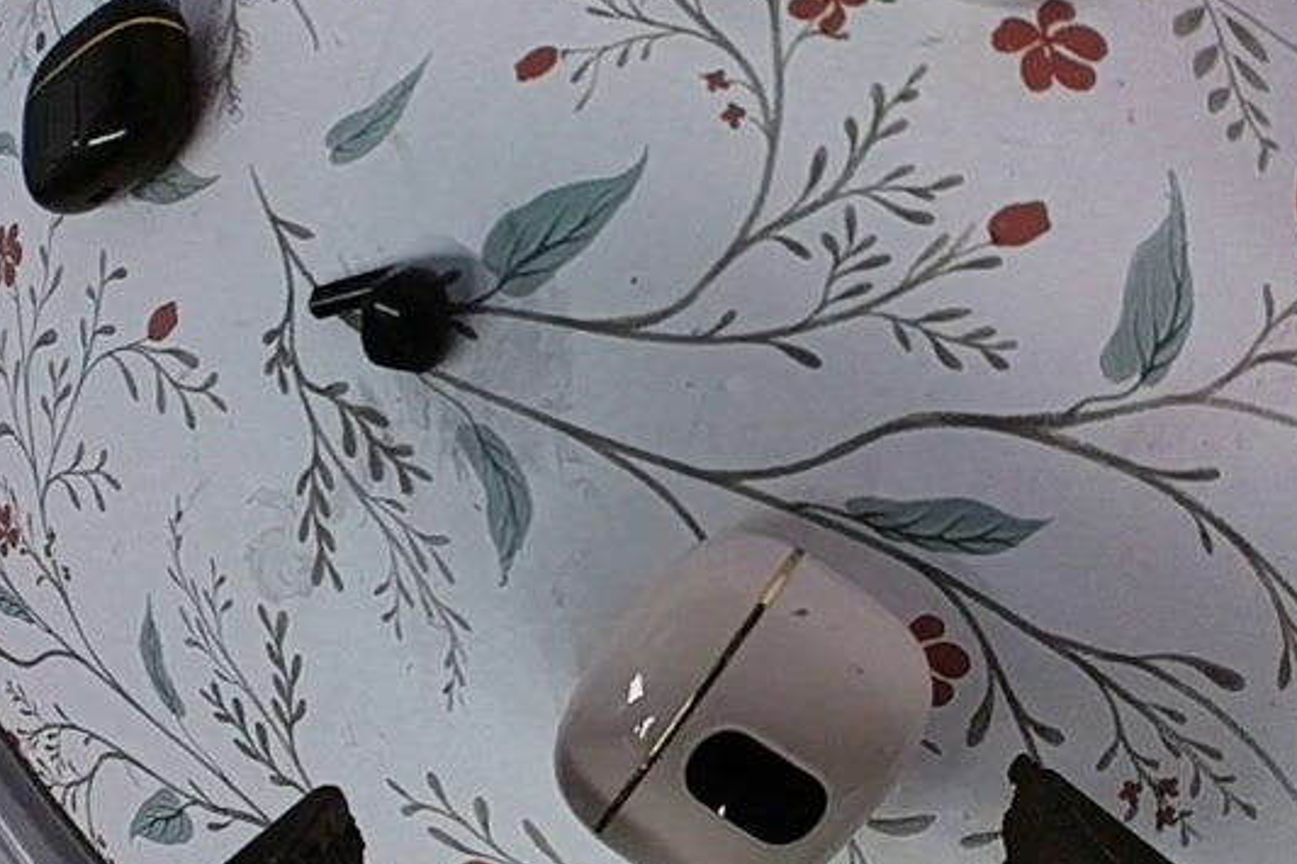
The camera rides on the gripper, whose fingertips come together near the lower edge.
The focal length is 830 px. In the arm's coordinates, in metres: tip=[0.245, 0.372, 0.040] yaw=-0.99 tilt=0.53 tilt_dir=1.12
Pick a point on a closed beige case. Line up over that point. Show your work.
Closed beige case: at (743, 719)
Where the gripper would land: (699, 806)
Gap right in the image ≈ 0.006 m
Gap up in the image ≈ 0.013 m
Image right, in the arm's axes = (cos(yaw), sin(yaw)) = (cos(-0.99), sin(-0.99)) = (0.549, -0.836)
Image up, in the arm's axes = (-sin(yaw), cos(yaw)) = (0.836, 0.549)
Move = gap right · image right + gap up · image up = 0.006 · (0.549, -0.836) + 0.013 · (0.836, 0.549) = (0.014, 0.002) m
New position = tip + move = (0.245, 0.372) + (0.014, 0.002) = (0.259, 0.374) m
Distance to move = √(0.014² + 0.002²) = 0.014 m
Already lined up (within 0.02 m)? 0.014 < 0.02, so yes
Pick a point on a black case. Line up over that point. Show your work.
Black case: at (105, 98)
Where the gripper would land: (699, 806)
Gap right in the image ≈ -0.127 m
Gap up in the image ≈ 0.120 m
Image right, in the arm's axes = (cos(yaw), sin(yaw)) = (cos(-0.99), sin(-0.99)) = (0.549, -0.836)
Image up, in the arm's axes = (-sin(yaw), cos(yaw)) = (0.836, 0.549)
Move = gap right · image right + gap up · image up = -0.127 · (0.549, -0.836) + 0.120 · (0.836, 0.549) = (0.031, 0.172) m
New position = tip + move = (0.245, 0.372) + (0.031, 0.172) = (0.276, 0.544) m
Distance to move = √(0.031² + 0.172²) = 0.175 m
Already lined up (within 0.02 m)? 0.175 ≥ 0.02, so no
